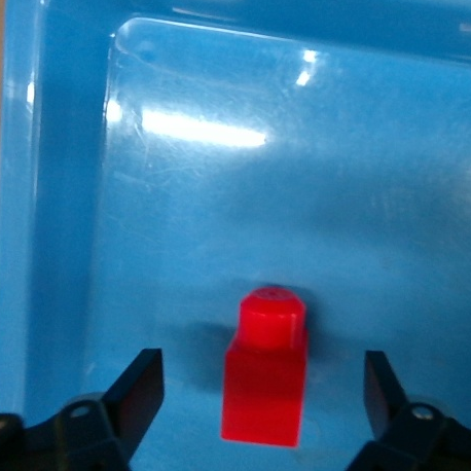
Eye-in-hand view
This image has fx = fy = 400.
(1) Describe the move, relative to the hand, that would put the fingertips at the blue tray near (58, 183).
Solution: The move is 3.2 inches left, 3.2 inches up and 0.0 inches forward.
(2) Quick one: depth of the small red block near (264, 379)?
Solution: Maybe 6.1 inches.
